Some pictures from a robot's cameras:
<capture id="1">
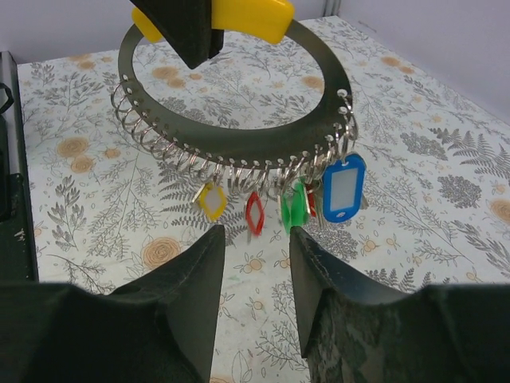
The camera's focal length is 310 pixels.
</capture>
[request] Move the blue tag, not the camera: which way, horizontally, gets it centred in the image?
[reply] left
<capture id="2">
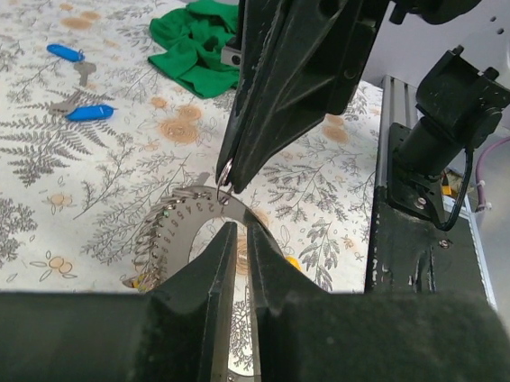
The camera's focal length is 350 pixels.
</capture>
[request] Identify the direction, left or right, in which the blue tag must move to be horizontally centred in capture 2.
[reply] right
